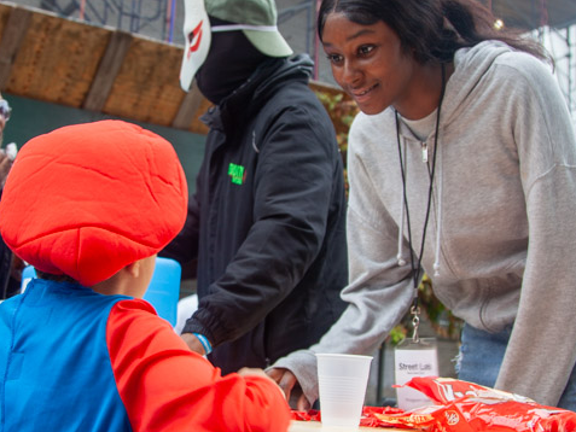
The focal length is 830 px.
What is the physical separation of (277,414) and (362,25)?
1.09 metres

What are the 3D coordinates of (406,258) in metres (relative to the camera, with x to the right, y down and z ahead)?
(0.33, 0.12, 2.41)

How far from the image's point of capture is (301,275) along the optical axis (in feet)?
8.17

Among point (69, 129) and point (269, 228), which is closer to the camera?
point (69, 129)

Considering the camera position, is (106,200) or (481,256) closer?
(106,200)

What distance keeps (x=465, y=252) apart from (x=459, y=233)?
0.19 feet

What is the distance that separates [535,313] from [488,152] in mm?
424

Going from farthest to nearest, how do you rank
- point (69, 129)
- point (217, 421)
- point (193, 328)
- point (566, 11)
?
1. point (566, 11)
2. point (193, 328)
3. point (69, 129)
4. point (217, 421)

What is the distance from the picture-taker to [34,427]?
1.56 m

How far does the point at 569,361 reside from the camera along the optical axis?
1.95 metres

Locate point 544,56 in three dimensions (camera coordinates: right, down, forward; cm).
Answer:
(66, -41, 224)

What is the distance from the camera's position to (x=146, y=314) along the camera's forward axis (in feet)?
5.23

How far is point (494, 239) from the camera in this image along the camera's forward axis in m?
2.16

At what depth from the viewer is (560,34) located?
21.5 m

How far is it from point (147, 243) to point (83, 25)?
8.66 metres

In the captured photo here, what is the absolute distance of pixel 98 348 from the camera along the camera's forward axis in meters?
1.57

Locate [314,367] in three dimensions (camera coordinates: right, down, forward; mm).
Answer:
(65, 391, 2140)

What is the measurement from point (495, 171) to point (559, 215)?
0.75 ft

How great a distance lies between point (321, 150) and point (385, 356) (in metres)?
10.3

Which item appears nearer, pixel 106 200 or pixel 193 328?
pixel 106 200

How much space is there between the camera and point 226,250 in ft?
9.31

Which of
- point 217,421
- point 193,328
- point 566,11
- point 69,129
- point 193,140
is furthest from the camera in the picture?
point 566,11

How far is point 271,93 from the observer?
2864 millimetres
